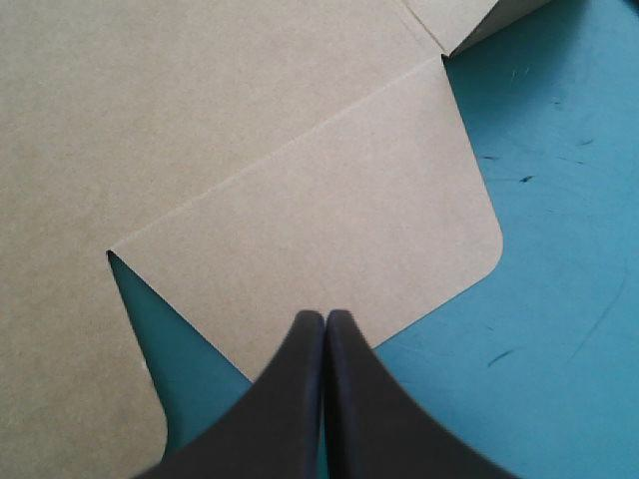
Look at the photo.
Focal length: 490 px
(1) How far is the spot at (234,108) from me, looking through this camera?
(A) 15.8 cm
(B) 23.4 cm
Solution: (B) 23.4 cm
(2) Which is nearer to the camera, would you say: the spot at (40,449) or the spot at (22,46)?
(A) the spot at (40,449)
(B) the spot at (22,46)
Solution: (A) the spot at (40,449)
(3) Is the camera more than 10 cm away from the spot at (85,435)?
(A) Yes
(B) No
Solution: (A) Yes
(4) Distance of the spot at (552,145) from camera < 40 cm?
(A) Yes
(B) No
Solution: (A) Yes
